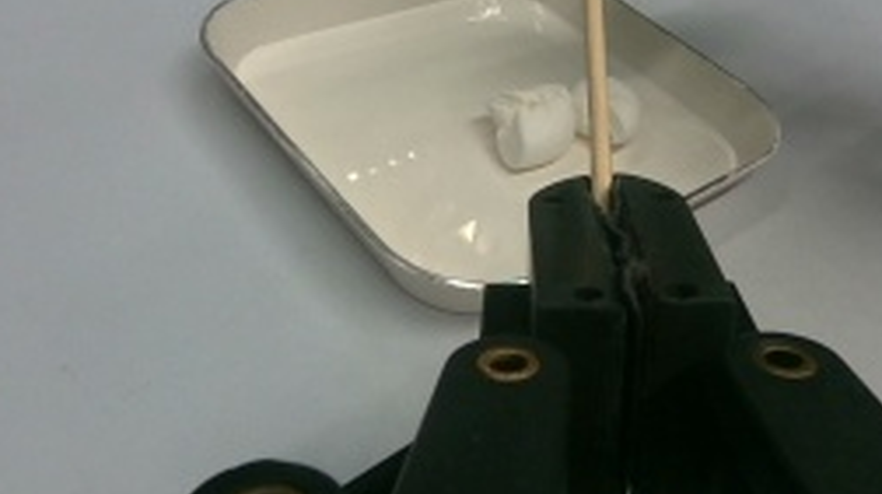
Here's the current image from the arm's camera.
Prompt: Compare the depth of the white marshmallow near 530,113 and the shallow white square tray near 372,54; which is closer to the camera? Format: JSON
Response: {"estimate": "white marshmallow"}

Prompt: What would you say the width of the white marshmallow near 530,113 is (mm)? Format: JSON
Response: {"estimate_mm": 24}

